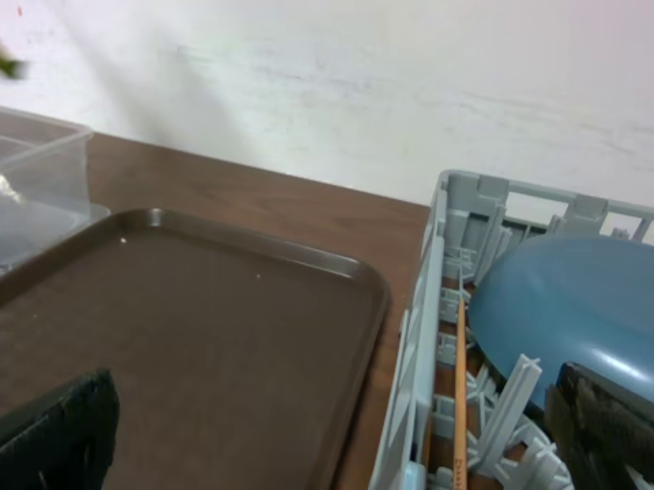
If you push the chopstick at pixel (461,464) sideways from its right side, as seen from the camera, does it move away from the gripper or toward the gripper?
toward the gripper

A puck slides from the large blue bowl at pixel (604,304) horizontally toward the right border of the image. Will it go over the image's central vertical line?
no

